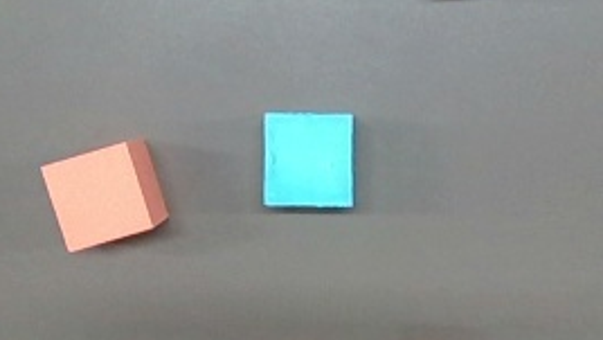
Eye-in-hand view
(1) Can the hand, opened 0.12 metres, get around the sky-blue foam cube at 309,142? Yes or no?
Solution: yes
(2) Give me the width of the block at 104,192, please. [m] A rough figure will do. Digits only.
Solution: 0.07
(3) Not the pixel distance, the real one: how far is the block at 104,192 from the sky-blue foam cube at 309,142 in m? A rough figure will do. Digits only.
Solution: 0.14
